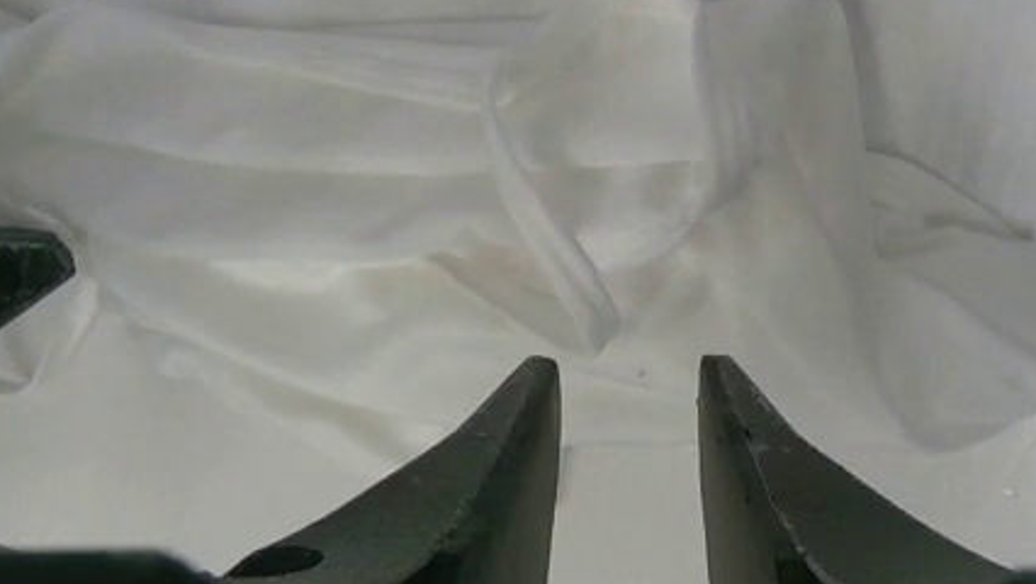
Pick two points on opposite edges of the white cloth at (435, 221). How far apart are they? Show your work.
Actual size ≈ 24.5 cm
Opposite edges: (13, 223), (1001, 220)
Size in the image = √((1001 - 13)² + (223 - 220)²) = 988 px
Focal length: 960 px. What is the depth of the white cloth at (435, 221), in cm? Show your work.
Distance = focal length · actual size / size in the image = 960 · 24.5 / 988 = 23.8 cm
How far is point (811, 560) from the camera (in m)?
0.07
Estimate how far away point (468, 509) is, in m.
0.09
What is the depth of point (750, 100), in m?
0.18
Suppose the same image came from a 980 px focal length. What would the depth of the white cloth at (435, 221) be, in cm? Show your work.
Distance = focal length · actual size / size in the image = 980 · 24.5 / 988 = 24.3 cm
